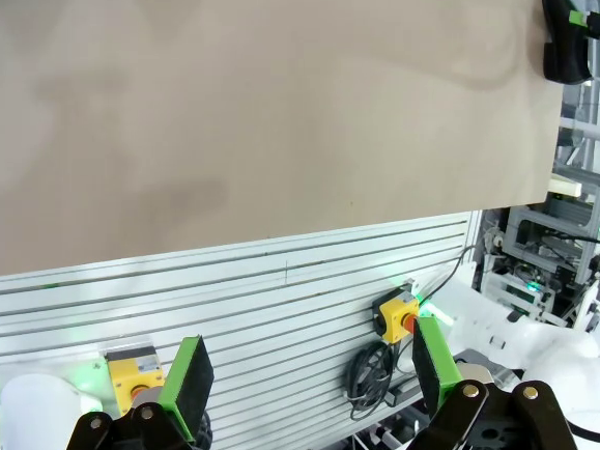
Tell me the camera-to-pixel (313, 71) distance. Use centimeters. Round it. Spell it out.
thirty-five centimetres
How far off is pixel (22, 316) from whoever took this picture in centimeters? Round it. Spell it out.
thirty-eight centimetres
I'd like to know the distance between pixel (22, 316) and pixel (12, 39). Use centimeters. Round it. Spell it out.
thirty-five centimetres
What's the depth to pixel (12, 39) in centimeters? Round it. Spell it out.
twenty centimetres
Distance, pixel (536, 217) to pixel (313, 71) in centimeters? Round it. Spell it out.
two hundred forty-one centimetres
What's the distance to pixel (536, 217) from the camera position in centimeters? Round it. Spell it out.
two hundred eighteen centimetres
